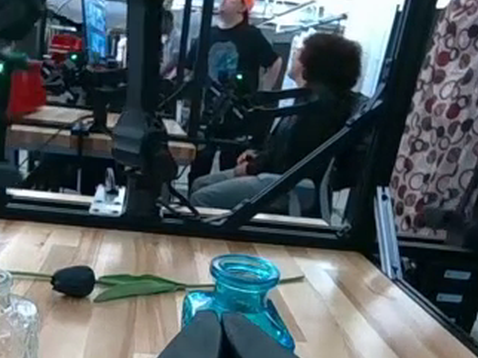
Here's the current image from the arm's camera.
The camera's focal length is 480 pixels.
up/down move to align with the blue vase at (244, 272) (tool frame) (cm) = down by 6.3
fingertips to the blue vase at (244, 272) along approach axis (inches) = 7.5
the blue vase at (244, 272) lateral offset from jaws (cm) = right by 3.0
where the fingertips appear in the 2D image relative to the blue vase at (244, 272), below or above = below
